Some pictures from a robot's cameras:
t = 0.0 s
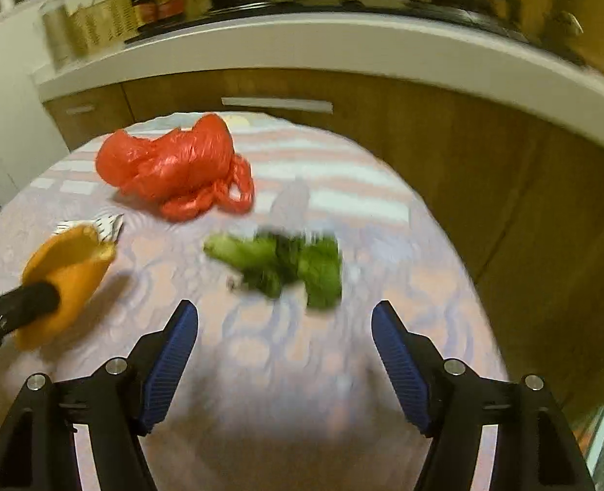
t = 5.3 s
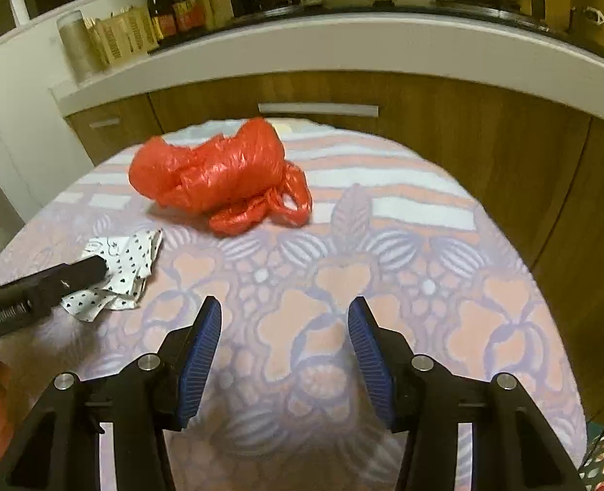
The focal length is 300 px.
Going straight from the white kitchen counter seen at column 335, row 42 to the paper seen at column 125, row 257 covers 25.6 cm.
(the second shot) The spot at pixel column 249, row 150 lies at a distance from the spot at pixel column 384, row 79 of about 16.1 cm.
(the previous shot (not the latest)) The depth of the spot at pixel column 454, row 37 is 18.0 cm.
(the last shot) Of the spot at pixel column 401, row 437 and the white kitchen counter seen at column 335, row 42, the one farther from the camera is the white kitchen counter seen at column 335, row 42.
